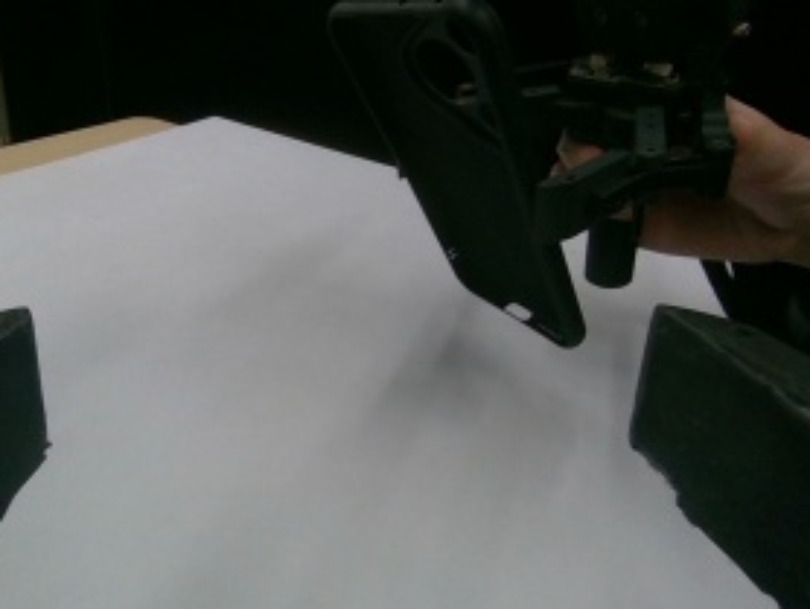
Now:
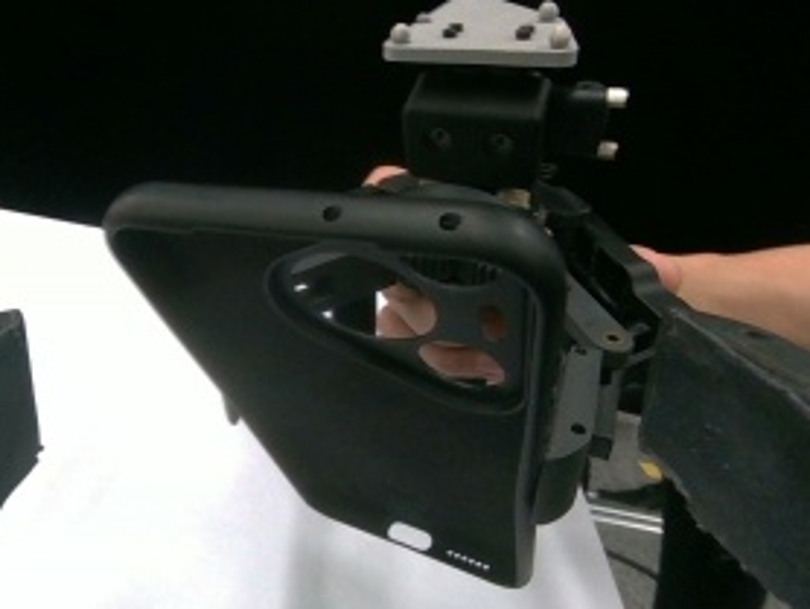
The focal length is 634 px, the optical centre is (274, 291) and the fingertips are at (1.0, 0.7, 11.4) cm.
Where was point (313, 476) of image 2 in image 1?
[466, 258]
